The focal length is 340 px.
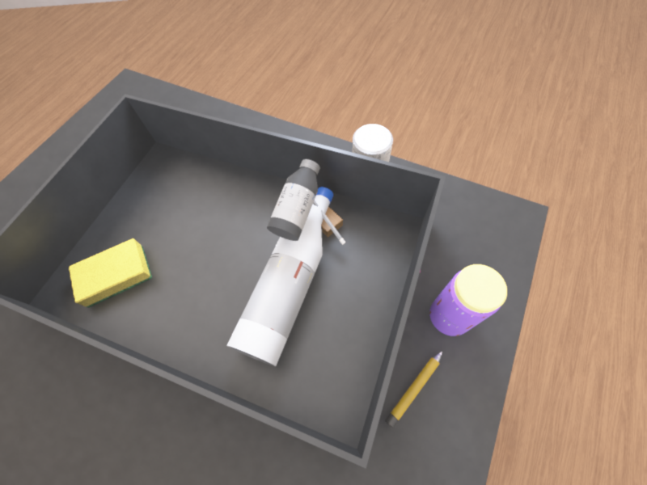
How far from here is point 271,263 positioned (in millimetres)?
517

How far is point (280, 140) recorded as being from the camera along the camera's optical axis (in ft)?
1.886

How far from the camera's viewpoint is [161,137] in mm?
711

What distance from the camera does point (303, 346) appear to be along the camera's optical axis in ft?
1.719

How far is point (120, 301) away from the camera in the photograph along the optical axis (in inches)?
22.48

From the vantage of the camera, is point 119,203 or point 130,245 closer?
point 130,245

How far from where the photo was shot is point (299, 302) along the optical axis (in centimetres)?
50.7

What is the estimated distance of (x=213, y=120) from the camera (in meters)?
0.594

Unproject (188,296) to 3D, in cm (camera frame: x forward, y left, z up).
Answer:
(57.0, 22.7, -9.1)

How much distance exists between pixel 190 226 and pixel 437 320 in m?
0.462

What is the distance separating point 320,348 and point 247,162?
386mm

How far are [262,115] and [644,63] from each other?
222.8cm

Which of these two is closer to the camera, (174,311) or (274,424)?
(274,424)

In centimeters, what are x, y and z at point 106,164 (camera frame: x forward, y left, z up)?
(63.6, 40.9, 14.7)

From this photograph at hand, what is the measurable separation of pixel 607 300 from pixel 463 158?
2.606 ft

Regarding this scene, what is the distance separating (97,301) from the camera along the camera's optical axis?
56.7 cm

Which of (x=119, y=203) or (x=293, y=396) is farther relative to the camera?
(x=119, y=203)
